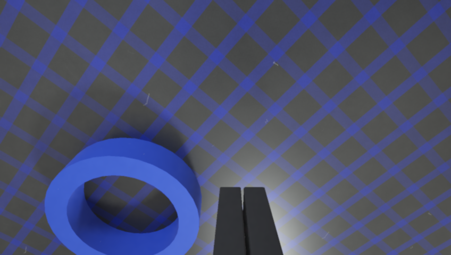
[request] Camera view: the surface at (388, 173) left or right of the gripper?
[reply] right
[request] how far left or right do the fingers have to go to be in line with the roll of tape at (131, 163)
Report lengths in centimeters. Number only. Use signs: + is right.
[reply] -6.4
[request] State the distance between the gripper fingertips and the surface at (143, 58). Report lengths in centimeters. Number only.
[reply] 10.7
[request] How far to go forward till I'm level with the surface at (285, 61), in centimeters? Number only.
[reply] 8.3
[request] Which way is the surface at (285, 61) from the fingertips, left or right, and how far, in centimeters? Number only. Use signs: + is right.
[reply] 3.0
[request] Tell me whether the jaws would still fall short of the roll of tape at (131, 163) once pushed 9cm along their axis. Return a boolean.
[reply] False
